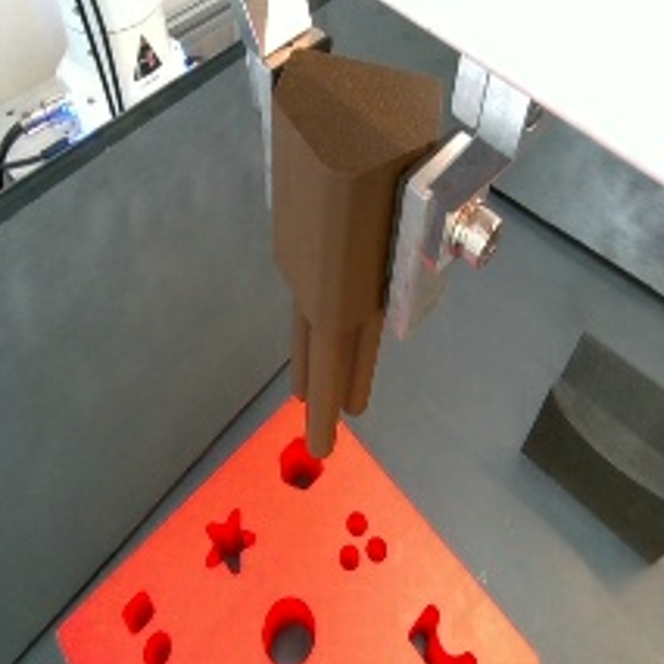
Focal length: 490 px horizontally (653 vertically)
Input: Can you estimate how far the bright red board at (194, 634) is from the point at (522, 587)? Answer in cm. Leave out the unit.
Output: 25.3
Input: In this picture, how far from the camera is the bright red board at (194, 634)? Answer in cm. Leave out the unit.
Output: 32.2
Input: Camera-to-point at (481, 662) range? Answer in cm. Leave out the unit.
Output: 31.7
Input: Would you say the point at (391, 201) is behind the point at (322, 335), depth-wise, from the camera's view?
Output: nope
